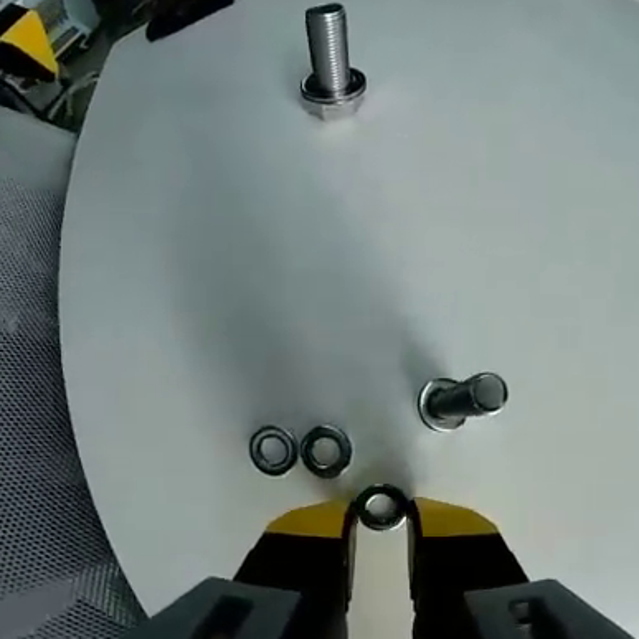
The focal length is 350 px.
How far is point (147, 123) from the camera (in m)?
0.174
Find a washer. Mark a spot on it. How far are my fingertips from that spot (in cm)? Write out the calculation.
Where the fingertips would meet: at (398, 490), depth ≈ 12.8 cm
Washer: at (322, 433), depth ≈ 12.8 cm
Ahead = object depth - fingertip depth = 12.8 - 12.8 = 0.0 cm
Right of the fingertips ≈ -2.9 cm
Down from the fingertips ≈ -2.3 cm
Distance = √(ahead² + right² + down²) = √(0.0² + (-2.9)² + (-2.3)²) = 3.7 cm
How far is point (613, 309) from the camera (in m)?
0.137
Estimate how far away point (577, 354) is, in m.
0.133
